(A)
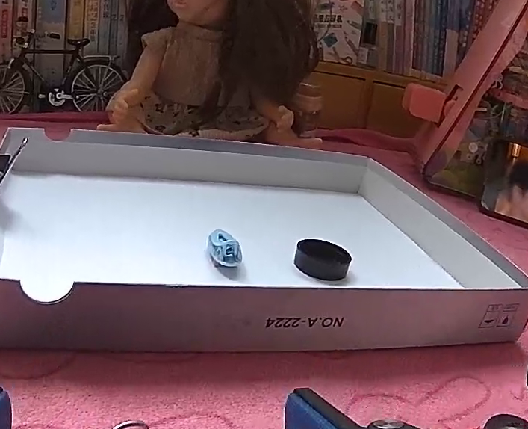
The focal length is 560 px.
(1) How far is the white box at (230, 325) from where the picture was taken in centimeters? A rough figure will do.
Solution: 23 cm
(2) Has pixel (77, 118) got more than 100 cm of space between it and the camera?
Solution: Nope
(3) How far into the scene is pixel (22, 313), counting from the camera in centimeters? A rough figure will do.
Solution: 20 cm
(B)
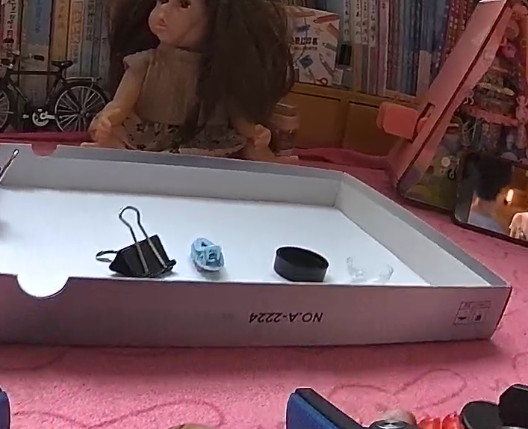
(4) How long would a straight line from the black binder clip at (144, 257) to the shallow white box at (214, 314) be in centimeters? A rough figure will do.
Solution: 7 cm
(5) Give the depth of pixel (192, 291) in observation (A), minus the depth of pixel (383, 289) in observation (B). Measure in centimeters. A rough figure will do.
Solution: -5 cm
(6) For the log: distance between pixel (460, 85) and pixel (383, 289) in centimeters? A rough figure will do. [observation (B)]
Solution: 36 cm
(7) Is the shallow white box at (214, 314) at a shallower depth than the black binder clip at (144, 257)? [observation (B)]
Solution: Yep
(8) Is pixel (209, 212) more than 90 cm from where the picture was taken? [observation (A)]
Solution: Nope
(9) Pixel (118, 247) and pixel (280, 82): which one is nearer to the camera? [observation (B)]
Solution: Pixel (118, 247)
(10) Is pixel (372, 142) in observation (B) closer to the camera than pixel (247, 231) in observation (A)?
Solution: Nope
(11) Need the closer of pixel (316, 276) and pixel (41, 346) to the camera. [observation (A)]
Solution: Pixel (41, 346)
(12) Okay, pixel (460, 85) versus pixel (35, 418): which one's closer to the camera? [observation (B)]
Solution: Pixel (35, 418)
